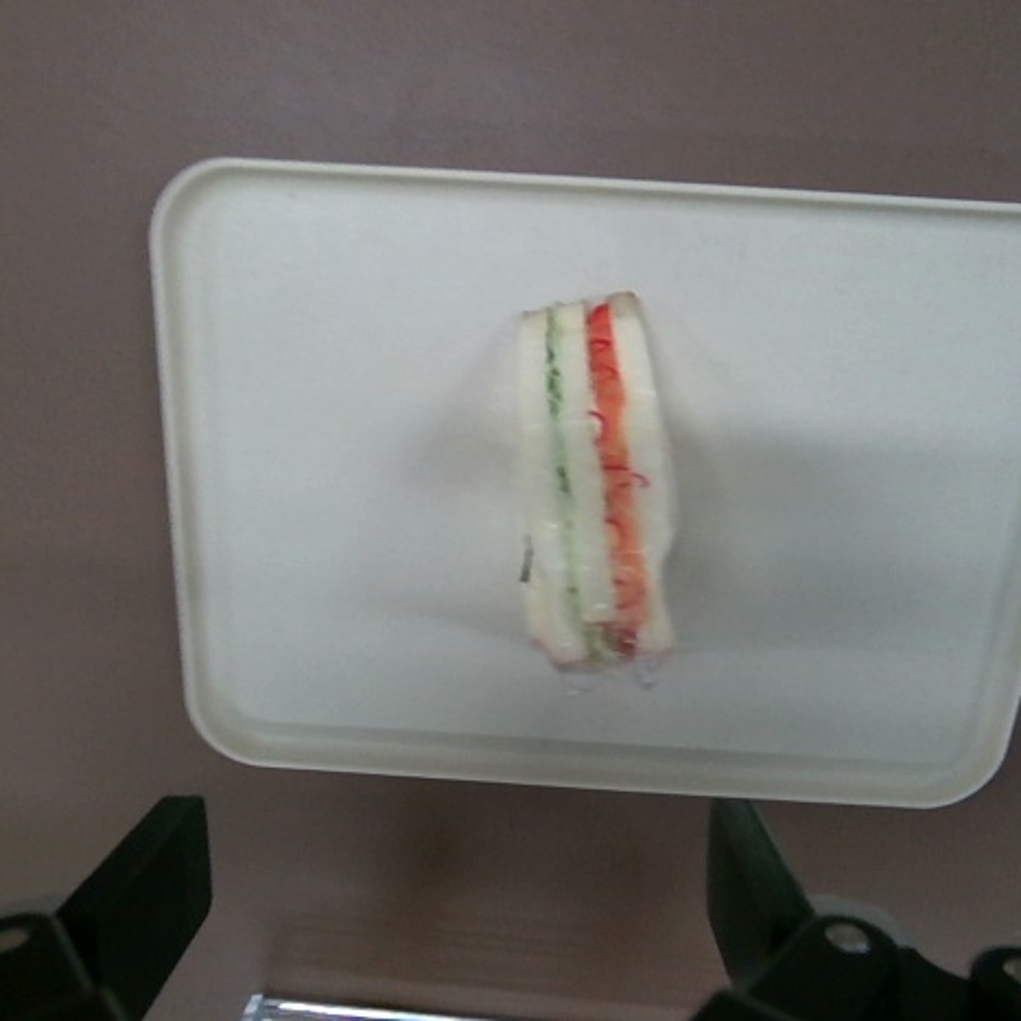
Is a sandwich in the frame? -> Yes.
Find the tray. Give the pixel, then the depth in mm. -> (283, 438), 361 millimetres
